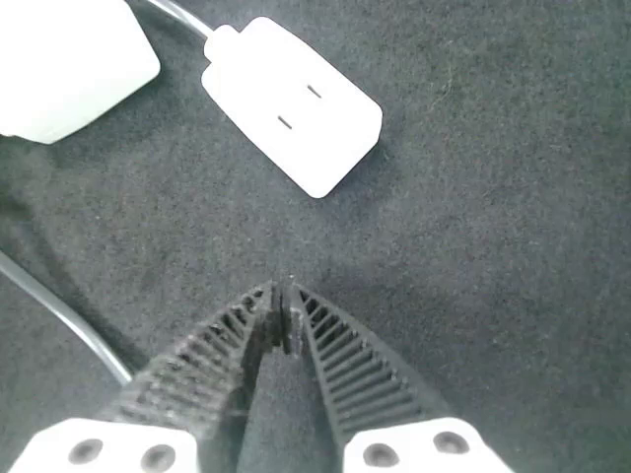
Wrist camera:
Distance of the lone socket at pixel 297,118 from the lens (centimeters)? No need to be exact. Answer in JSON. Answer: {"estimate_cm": 12}
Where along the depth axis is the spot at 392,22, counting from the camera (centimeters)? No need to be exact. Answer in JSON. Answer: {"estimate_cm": 14}
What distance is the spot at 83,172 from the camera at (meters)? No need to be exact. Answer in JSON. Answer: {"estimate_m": 0.15}
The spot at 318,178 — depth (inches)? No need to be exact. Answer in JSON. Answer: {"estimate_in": 5}
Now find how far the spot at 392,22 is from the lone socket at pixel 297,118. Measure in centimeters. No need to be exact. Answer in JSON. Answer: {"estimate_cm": 5}
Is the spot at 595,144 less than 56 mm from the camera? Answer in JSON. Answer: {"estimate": false}
